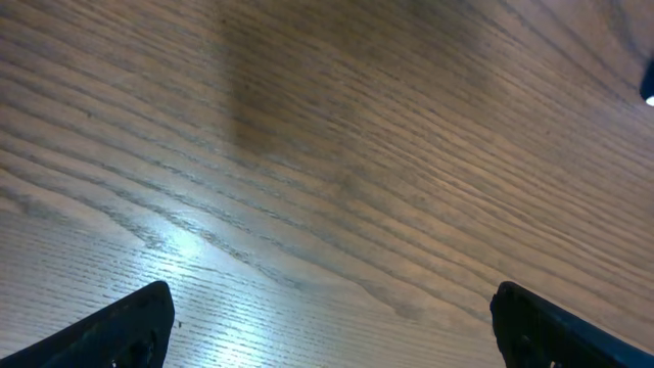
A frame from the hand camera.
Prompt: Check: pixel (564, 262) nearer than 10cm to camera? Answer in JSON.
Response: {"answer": false}

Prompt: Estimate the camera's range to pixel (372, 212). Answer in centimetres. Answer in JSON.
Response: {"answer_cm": 20.6}

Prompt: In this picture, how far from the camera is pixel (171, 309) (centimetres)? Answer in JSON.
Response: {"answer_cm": 9.8}

